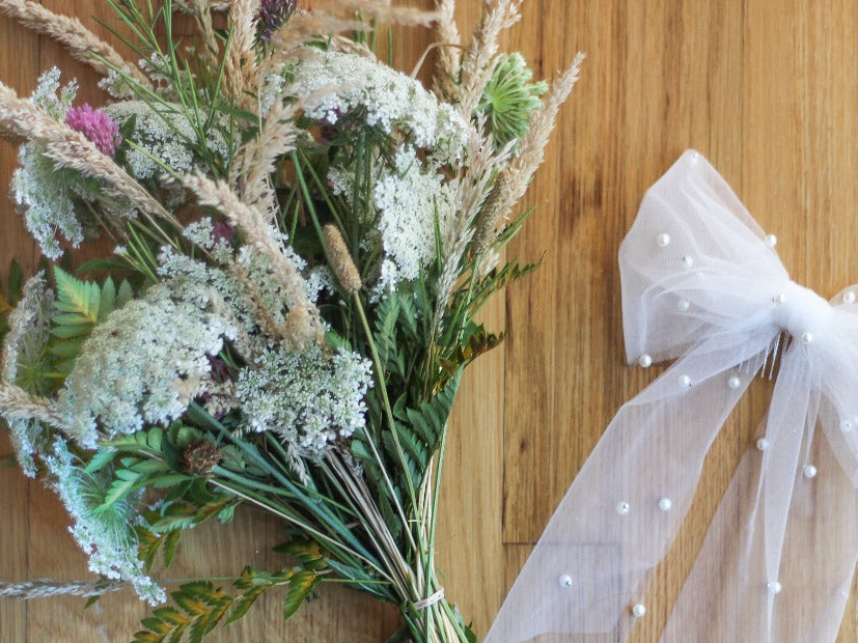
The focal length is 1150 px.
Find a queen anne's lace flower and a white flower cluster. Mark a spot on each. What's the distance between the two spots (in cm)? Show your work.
Queen anne's lace flower: at (48, 178), depth ≈ 53.3 cm
White flower cluster: at (29, 365), depth ≈ 53.1 cm
Offset in the image plane ≈ 8.7 cm
Depth offset = 53.3 - 53.1 = 0.2 cm
Straight-line distance = √(offset in the image plane² + depth offset²) = √(8.7² + 0.2²) = 8.7 cm
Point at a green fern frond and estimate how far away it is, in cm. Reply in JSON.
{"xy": [215, 609], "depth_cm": 54.2}
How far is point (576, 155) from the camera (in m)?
0.622
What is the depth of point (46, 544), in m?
0.612
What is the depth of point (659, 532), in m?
0.616
